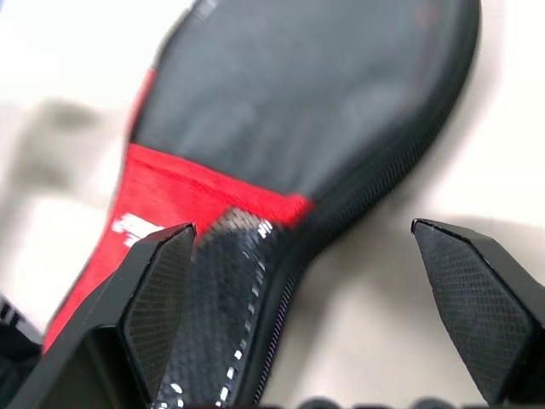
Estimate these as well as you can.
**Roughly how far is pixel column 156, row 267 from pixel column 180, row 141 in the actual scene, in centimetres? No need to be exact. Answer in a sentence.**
The direct distance between pixel column 156, row 267 and pixel column 180, row 141 works out to 11 centimetres.

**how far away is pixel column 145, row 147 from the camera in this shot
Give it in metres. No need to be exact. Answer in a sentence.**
Relative to the camera, pixel column 145, row 147 sits at a depth of 0.18 metres.

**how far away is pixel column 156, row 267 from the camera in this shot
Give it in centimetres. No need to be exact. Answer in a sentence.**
The distance from the camera to pixel column 156, row 267 is 7 centimetres.

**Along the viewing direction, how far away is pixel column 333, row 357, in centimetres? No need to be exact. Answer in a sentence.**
Pixel column 333, row 357 has a depth from the camera of 12 centimetres.

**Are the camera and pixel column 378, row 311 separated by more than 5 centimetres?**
yes

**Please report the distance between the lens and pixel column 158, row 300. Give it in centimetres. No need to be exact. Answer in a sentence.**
The distance from the camera to pixel column 158, row 300 is 7 centimetres.

